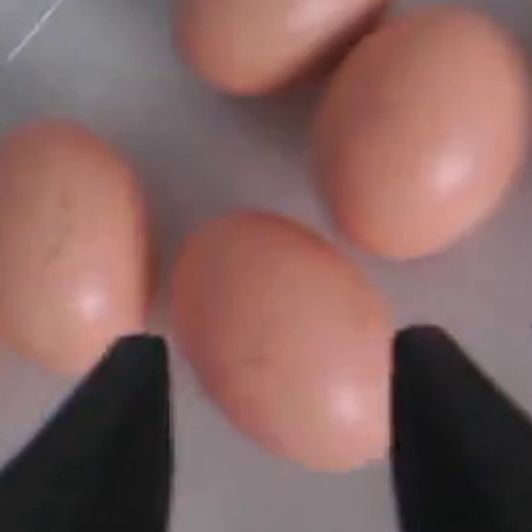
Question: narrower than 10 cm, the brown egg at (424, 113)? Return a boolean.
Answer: true

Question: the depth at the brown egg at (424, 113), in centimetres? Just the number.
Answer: 19.8

